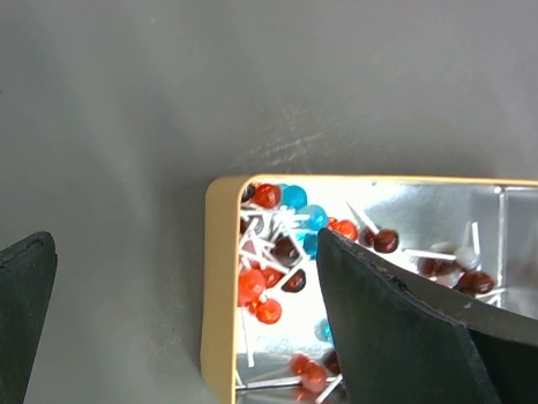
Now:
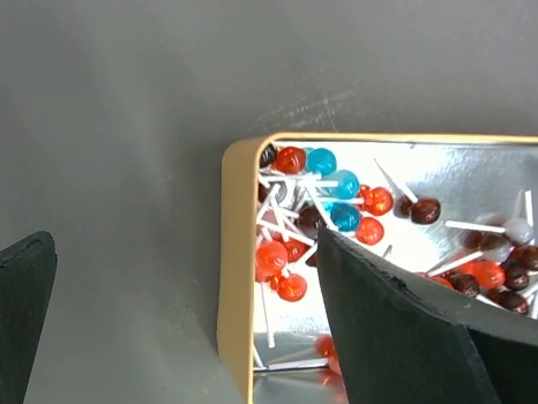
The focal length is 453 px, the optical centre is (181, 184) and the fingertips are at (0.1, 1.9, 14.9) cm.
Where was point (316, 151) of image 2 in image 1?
[290, 188]
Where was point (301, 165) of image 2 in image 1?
[277, 201]
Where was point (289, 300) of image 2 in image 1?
[266, 323]
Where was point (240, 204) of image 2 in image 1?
[223, 234]
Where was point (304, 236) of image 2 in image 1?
[279, 264]
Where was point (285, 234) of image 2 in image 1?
[263, 263]
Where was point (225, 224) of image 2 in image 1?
[208, 254]
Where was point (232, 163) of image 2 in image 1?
[215, 197]
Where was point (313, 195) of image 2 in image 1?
[287, 227]
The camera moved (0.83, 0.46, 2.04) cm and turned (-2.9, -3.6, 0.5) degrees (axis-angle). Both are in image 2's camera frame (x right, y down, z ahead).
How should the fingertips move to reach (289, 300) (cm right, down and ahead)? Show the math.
Match in image 1: (266, 323)
Lens distortion: small
Corrected for the turn = (266, 323) rotated by (2.9, 3.6, -0.5) degrees = (296, 299)
Shift in x = 296 − 289 = 7 px, too small to triangulate
Depth ≈ 21.3 cm
Right of the camera = (x − centre x) × depth ÷ focal length = (289 − 181) × 21.3 ÷ 453 = 5.1 cm
Down from the camera = (y − centre y) × depth ÷ focal length = (300 − 184) × 21.3 ÷ 453 = 5.5 cm
From the fingertips = (right, down, depth) − fingertips = (5.1, 5.5, 21.3) − (0.1, 1.9, 14.9) = (5.0, 3.6, 6.4) cm
Between the fingers? no
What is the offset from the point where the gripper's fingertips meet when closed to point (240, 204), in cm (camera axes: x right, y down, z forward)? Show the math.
Match in image 1: (223, 234)
Lens distortion: small
Corrected for the turn = (223, 234) rotated by (2.9, 3.6, -0.5) degrees = (252, 211)
Shift in x = 252 − 240 = 12 px
Pixels from centre = 252 − 181 = 71 px
Depth = (focal length × move right − pixels from centre × move ahead) ÷ shift = (453 × 0.83 − 71 × 2.04) ÷ 12 = (375.99 − 144.84) ÷ 12 = 231.15 ÷ 12 = 19.3 cm
Right of the camera = (x − centre x) × depth ÷ focal length = (240 − 181) × 19.3 ÷ 453 = 2.5 cm
Down from the camera = (y − centre y) × depth ÷ focal length = (204 − 184) × 19.3 ÷ 453 = 0.9 cm
From the fingertips = (right, down, depth) − fingertips = (2.5, 0.9, 19.3) − (0.1, 1.9, 14.9) = (2.4, -1.0, 4.4) cm
Between the fingers? no
